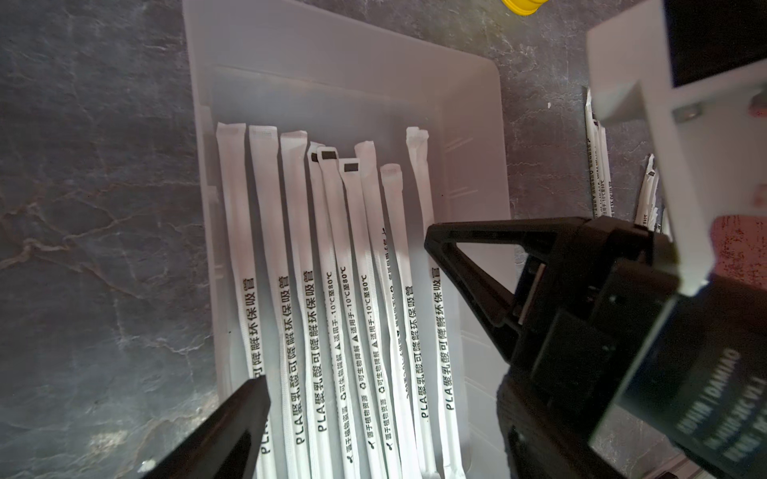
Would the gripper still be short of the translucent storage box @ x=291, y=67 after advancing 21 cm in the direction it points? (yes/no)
no
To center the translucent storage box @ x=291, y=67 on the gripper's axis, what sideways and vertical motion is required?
left: 5.4 cm, then up: 10.1 cm
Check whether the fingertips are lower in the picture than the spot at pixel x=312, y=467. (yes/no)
no
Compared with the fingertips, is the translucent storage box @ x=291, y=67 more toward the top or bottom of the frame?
top
